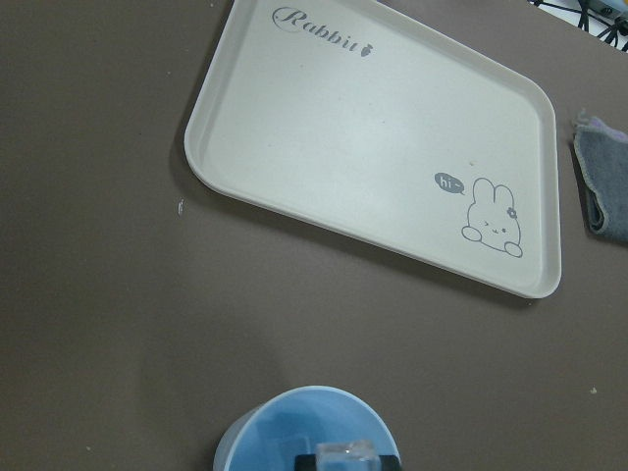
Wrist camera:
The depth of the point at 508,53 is 18in.
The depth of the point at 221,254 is 11in.
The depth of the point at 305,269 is 12in.
